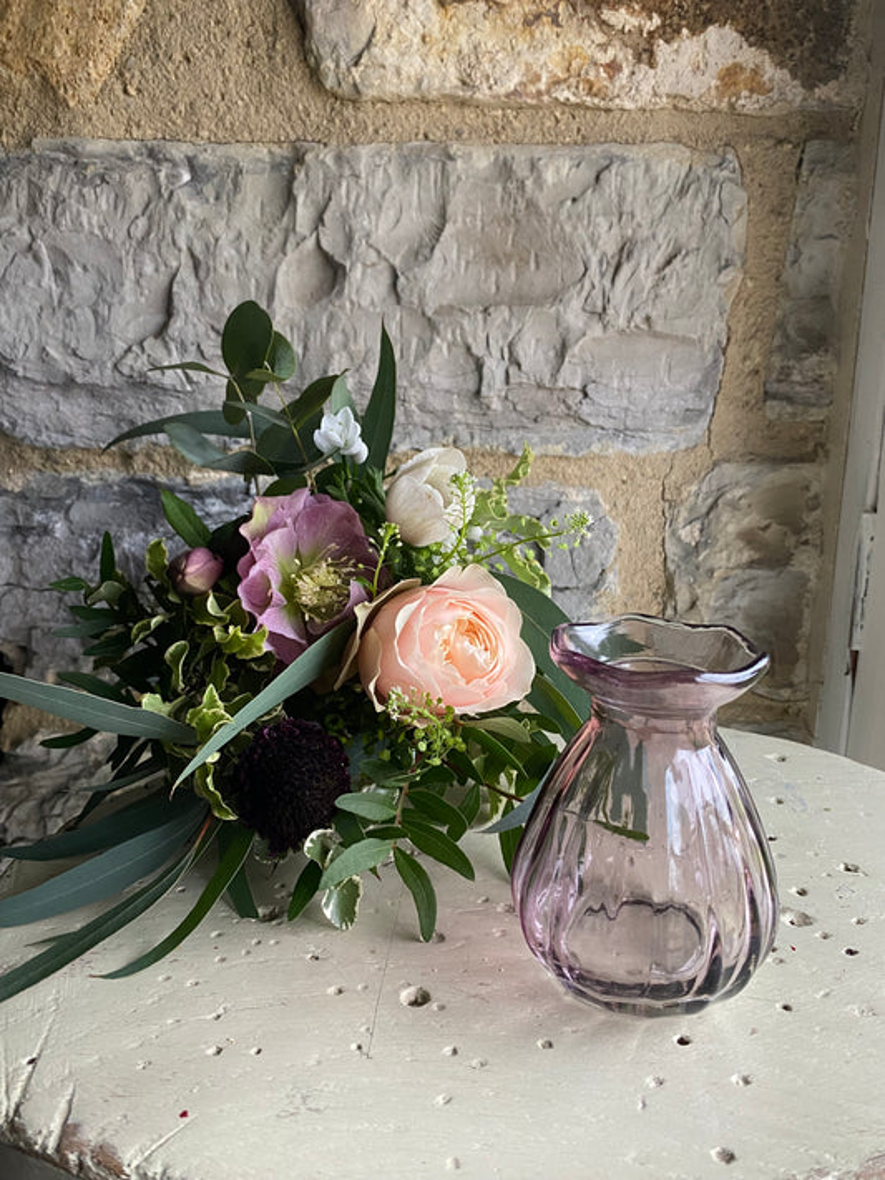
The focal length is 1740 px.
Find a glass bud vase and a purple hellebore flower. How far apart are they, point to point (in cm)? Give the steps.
Glass bud vase: at (650, 827), depth ~ 59.4 cm
Purple hellebore flower: at (303, 568), depth ~ 69.6 cm
Offset across the image ~ 15.5 cm
Depth offset = 69.6 - 59.4 = 10.2 cm
Distance = sqrt(offset across the image**2 + depth offset**2) = sqrt(15.5**2 + 10.2**2) = 18.6 cm
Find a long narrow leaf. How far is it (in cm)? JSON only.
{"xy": [276, 692], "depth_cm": 64.6}
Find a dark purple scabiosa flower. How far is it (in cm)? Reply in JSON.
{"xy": [289, 782], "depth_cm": 64.8}
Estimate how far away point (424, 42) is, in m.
0.852
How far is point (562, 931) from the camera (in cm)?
59.6
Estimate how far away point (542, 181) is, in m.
0.881
